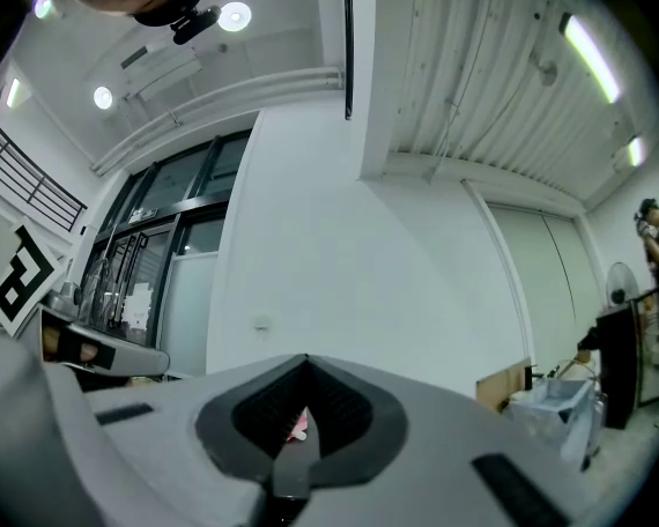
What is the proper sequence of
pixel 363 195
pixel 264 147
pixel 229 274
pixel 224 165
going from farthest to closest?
1. pixel 224 165
2. pixel 264 147
3. pixel 363 195
4. pixel 229 274

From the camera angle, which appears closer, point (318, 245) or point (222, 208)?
point (318, 245)

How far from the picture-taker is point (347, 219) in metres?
1.250

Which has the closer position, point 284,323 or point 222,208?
point 284,323

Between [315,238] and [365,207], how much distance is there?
465 millimetres

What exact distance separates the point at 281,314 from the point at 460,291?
3.843 ft

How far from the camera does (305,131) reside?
1.785 meters

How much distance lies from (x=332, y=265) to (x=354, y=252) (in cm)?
17.0

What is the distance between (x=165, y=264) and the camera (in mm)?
1391

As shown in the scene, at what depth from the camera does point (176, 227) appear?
5.125ft

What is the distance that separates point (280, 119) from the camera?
1.970 meters

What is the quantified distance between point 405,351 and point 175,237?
2.392 metres

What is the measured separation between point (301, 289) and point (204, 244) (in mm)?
1348

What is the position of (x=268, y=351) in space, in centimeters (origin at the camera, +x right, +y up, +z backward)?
(-34.2, -50.7, -89.5)

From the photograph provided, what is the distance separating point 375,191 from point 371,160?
24.8 centimetres

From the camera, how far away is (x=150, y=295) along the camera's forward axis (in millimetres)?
1291

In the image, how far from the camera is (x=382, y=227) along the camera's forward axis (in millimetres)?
1223

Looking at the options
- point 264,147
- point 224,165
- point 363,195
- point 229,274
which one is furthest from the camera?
point 224,165

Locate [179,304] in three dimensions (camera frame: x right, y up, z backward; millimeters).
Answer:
(-1410, -380, -1294)

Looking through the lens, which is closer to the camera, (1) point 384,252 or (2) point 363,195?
(1) point 384,252

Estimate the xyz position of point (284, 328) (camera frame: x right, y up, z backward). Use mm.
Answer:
(-254, -378, -949)

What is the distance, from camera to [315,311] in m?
0.992

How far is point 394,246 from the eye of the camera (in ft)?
3.805
